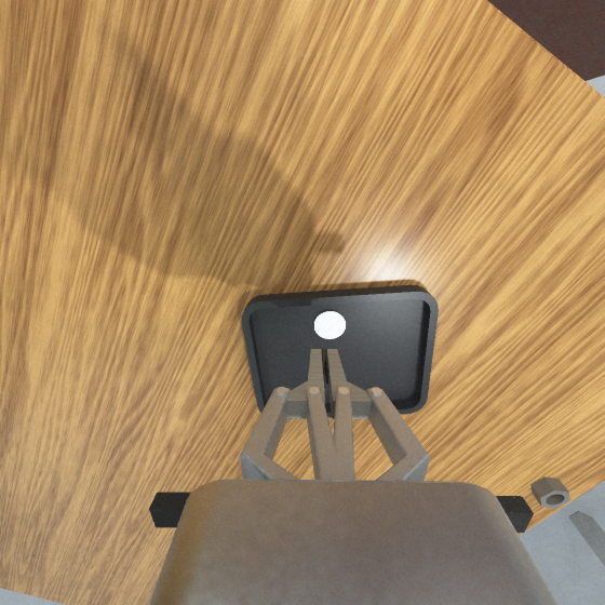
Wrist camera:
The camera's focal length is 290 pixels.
Query: Tell me how to nudge the arm so it's aiming right at the nut.
Result: right by 8.8 inches, then down by 7.1 inches
Query: Which way must you shift to be aligned with point (508, 38): left or right?
Result: right
Query: teleop check: sideways distance from claw to the coin?
Result: right by 0.3 inches
Query: Which gripper-frame move puts the fingers right at point (548, 287)?
Result: right by 6.3 inches, then up by 0.9 inches, then forward by 2.0 inches
Query: Relative to the gripper's current aim, how far over and up or down is point (592, 426)?
Result: right by 9.7 inches, then down by 4.2 inches
